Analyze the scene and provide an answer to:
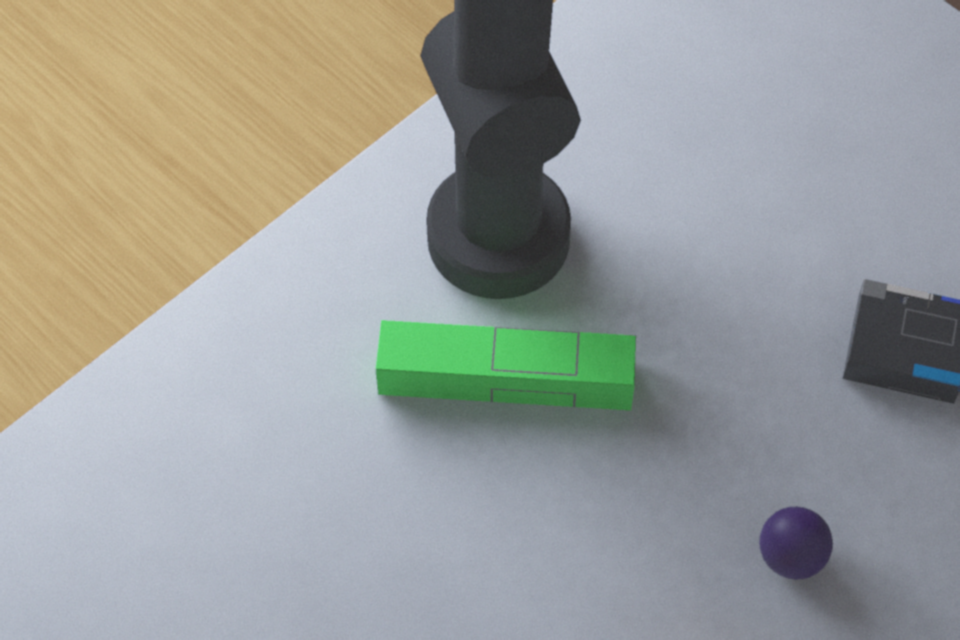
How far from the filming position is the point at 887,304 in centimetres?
143.5

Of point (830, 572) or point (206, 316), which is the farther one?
point (206, 316)

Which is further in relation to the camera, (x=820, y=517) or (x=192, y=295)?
(x=192, y=295)

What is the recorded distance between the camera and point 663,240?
1.498 meters

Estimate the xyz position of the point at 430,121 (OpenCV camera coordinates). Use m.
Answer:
(-0.040, -0.158, 1.557)

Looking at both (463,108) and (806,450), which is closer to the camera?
(463,108)

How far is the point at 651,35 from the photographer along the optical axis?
1601 millimetres

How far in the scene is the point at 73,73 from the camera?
235.9 cm

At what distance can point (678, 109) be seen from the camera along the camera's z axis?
1.562 metres

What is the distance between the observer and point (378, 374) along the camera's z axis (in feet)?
4.601

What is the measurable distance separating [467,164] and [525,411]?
0.188 meters

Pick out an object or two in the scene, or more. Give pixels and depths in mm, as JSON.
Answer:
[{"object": "ball", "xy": [796, 542], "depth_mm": 1315}]

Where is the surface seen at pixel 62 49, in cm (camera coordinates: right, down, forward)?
(-50.9, -33.0, 237.8)

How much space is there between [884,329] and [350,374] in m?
0.393

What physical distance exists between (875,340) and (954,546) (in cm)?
16.0

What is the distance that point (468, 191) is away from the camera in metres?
1.400

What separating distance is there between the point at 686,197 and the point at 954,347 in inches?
9.44

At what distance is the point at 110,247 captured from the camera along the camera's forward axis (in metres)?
2.230
